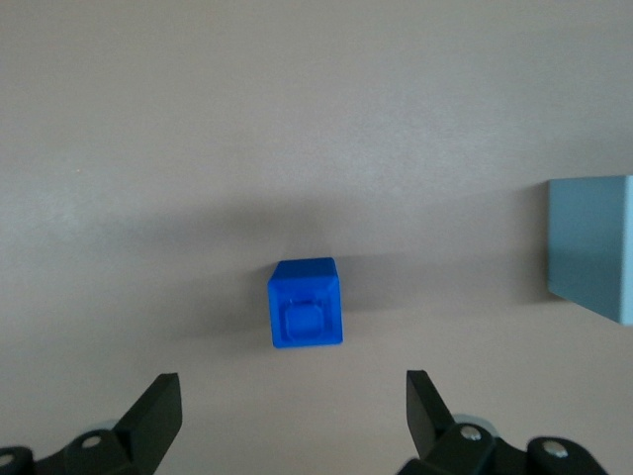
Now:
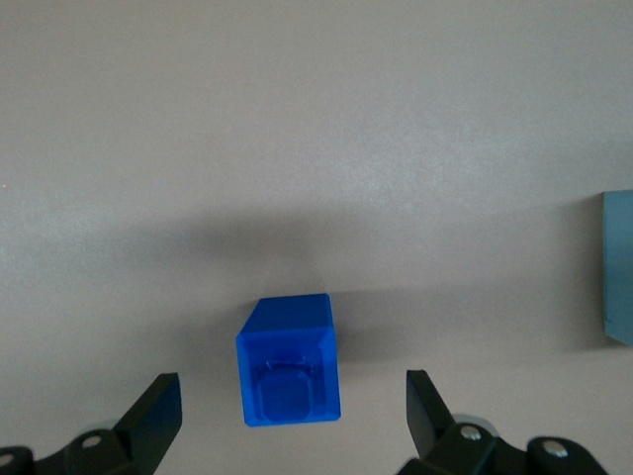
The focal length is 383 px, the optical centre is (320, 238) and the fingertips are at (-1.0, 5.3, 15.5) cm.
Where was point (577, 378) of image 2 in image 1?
[525, 325]
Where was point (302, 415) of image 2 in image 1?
[315, 336]
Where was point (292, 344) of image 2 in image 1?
[309, 288]
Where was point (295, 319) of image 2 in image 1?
[309, 271]
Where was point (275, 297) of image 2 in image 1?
[292, 259]
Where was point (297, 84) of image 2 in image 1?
[310, 91]
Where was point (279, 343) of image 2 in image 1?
[299, 287]
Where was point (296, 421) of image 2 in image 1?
[310, 342]
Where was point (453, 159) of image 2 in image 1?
[432, 153]
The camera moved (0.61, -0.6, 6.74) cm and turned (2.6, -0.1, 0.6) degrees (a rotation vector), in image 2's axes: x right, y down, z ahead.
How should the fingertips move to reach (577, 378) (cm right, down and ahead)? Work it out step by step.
In image 1: (525, 325)
Lens distortion: small
Corrected for the turn = (525, 325) rotated by (-2.6, 0.1, -0.6) degrees = (529, 341)
Shift in x = 529 - 577 = -48 px
Pixels from centre = 529 - 320 = 209 px
Depth = (focal length × move right - pixels from centre × move ahead) / shift = (383 × 0.61 - 209 × 6.74) / (-48) = (233.63 - 1408.66) / (-48) = -1175.03 / (-48) = 24.5 cm
Right of the camera ≈ 16.6 cm
Down from the camera ≈ 9.2 cm
Offset = (right, down, depth) - fingertips = (16.6, 9.2, 24.5) - (-1.0, 5.3, 15.5) = (17.6, 3.9, 9.0) cm
Between the fingers? no
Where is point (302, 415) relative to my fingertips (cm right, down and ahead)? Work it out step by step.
In image 1: (315, 336)
Lens distortion: small
Corrected for the turn = (315, 336) rotated by (-2.6, 0.1, -0.6) degrees = (317, 355)
Shift in y = 355 - 415 = -60 px
Pixels from centre = 355 - 238 = 117 px
Depth = (focal length × move down - pixels from centre × move ahead) / shift = (383 × (-0.6) - 117 × 6.74) / (-60) = (-229.8 - 788.58) / (-60) = -1018.38 / (-60) = 17.0 cm
Right of the camera = (x - centre x) × depth / focal length = (302 - 320) × 17.0 / 383 = -0.8 cm
Down from the camera = (y - centre y) × depth / focal length = (415 - 238) × 17.0 / 383 = 7.9 cm
Offset = (right, down, depth) - fingertips = (-0.8, 7.9, 17.0) - (-1.0, 5.3, 15.5) = (0.2, 2.6, 1.5) cm
Between the fingers? no
